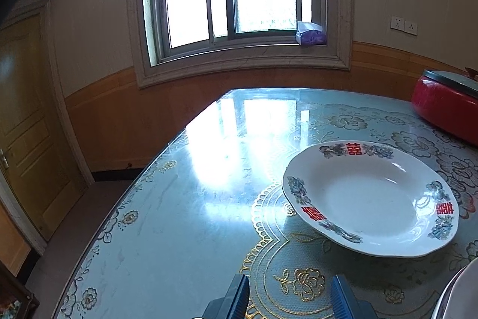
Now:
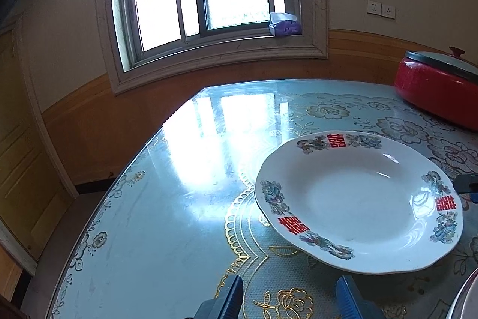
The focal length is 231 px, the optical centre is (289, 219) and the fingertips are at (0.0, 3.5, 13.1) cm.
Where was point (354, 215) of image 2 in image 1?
[364, 212]
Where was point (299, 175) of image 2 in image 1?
[320, 175]
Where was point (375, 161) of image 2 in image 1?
[386, 169]
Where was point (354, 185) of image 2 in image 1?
[366, 188]
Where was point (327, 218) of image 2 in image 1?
[342, 212]
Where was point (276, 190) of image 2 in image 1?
[300, 185]
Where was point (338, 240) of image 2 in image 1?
[350, 229]
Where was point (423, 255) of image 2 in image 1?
[421, 247]
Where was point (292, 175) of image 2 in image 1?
[314, 174]
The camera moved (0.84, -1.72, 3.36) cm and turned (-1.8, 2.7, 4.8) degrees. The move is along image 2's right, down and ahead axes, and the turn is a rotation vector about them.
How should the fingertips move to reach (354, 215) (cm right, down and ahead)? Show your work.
In image 1: (364, 212)
Lens distortion: small
Corrected for the turn = (364, 212) rotated by (1.8, -2.7, -4.8) degrees = (351, 199)
Parallax in y = 199 − 215 = -16 px
Pixels from centre = 199 − 219 = -20 px
Depth = (focal length × move down − pixels from centre × move ahead) ÷ parallax = (231 × (-1.72) − (-20) × 3.36) ÷ (-16) = (-397.32 − (-67.2)) ÷ (-16) = -330.12 ÷ (-16) = 20.6 cm
Right of the camera ≈ 6.0 cm
Down from the camera ≈ -0.3 cm
Offset = (right, down, depth) − fingertips = (6.0, -0.3, 20.6) − (0.0, 3.5, 13.1) = (6.0, -3.8, 7.5) cm
Is that point where the fingertips would close? no
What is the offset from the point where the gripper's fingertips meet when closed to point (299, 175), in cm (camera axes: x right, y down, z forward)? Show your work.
In image 1: (320, 175)
Lens distortion: small
Corrected for the turn = (320, 175) rotated by (1.8, -2.7, -4.8) degrees = (305, 166)
Parallax in y = 166 − 175 = -9 px, too small to triangulate
Depth by eye ≈ 23.7 cm
Right of the camera = (x − centre x) × depth ÷ focal length = (299 − 289) × 23.7 ÷ 231 = 1.0 cm
Down from the camera = (y − centre y) × depth ÷ focal length = (175 − 219) × 23.7 ÷ 231 = -4.5 cm
Offset = (right, down, depth) − fingertips = (1.0, -4.5, 23.7) − (0.0, 3.5, 13.1) = (1.0, -8.0, 10.6) cm
Is that point where the fingertips would close? no
